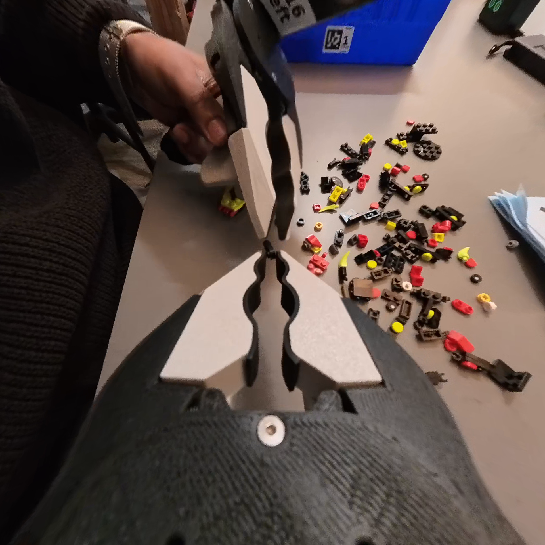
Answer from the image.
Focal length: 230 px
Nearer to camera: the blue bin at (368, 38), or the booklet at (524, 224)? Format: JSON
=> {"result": "booklet"}
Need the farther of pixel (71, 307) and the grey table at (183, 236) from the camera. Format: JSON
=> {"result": "grey table at (183, 236)"}
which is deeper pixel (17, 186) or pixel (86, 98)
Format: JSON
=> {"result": "pixel (86, 98)"}
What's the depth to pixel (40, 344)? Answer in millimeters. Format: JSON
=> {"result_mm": 136}
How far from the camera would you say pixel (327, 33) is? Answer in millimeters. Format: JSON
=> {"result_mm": 333}
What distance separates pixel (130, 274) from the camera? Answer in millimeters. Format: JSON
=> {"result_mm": 204}
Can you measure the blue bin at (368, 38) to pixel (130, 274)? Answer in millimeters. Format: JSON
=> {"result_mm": 457}
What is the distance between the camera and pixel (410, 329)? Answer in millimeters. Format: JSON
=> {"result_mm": 186}
